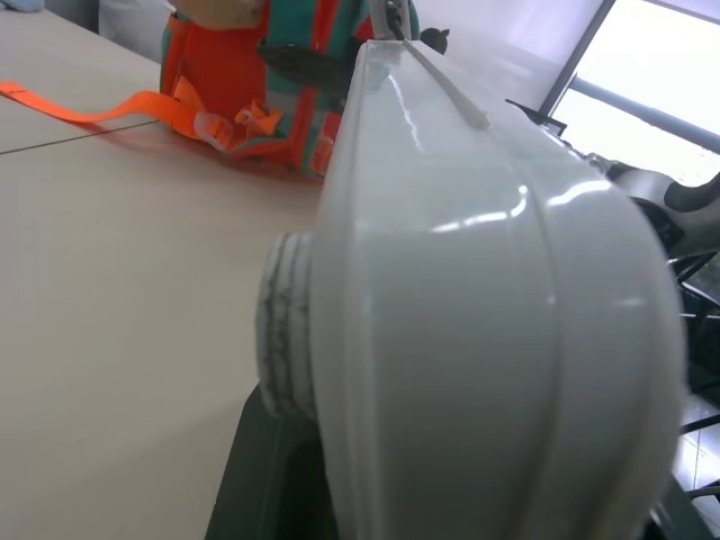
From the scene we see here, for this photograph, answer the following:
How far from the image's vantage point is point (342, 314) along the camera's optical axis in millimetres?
54

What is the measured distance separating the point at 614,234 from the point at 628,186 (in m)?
0.384

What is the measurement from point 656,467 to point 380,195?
48mm

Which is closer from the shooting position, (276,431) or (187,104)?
(276,431)

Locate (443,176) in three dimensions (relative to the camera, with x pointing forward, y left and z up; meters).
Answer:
(0.064, -0.012, 0.014)

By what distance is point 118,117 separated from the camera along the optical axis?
35.8 centimetres

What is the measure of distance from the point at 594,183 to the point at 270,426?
0.058 m

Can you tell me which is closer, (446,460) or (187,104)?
(446,460)

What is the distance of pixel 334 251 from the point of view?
57 millimetres

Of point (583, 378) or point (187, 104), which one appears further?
point (187, 104)

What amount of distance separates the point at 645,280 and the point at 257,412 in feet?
0.184

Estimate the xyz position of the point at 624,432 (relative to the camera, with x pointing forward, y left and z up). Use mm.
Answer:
(52, -32, -19)

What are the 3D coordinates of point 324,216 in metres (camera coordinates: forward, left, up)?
(0.065, 0.005, 0.008)

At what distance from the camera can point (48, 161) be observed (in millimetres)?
277

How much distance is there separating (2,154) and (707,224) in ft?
1.612

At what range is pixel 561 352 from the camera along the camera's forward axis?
2.03 inches

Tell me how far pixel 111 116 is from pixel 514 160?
14.82 inches

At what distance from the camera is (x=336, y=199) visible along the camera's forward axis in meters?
0.064

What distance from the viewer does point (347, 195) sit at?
0.062 meters

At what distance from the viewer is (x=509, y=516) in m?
0.055

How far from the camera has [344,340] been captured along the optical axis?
0.054 m
